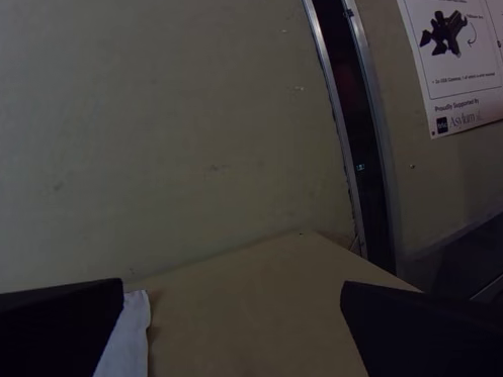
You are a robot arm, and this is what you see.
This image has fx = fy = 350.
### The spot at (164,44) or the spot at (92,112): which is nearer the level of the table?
the spot at (92,112)

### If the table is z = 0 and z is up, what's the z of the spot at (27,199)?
about 178 mm

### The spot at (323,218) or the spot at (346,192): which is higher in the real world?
the spot at (346,192)

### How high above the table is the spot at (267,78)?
about 263 mm

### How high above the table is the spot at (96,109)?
about 284 mm

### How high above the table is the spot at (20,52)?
about 426 mm

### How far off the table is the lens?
about 204 mm

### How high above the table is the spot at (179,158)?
about 169 mm

